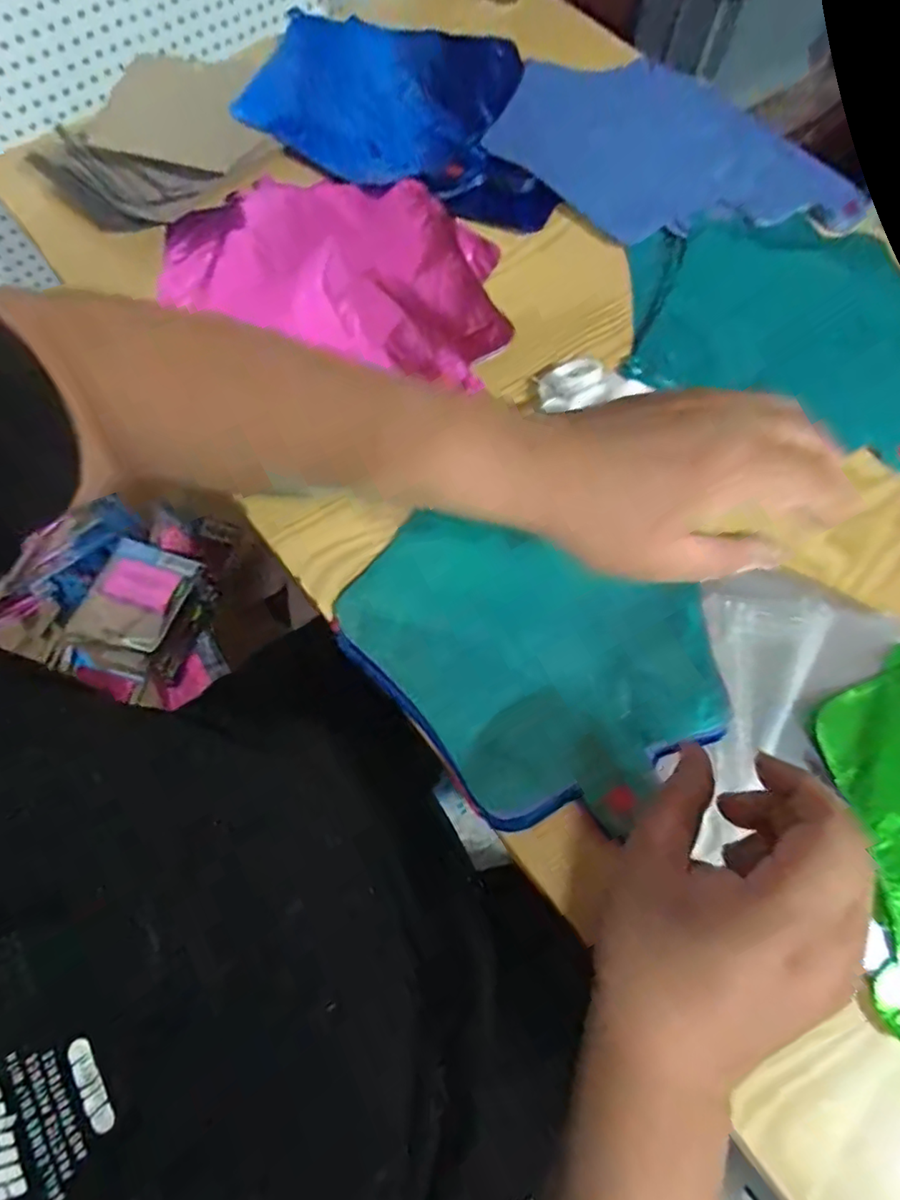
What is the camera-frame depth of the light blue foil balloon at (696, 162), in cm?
54.1
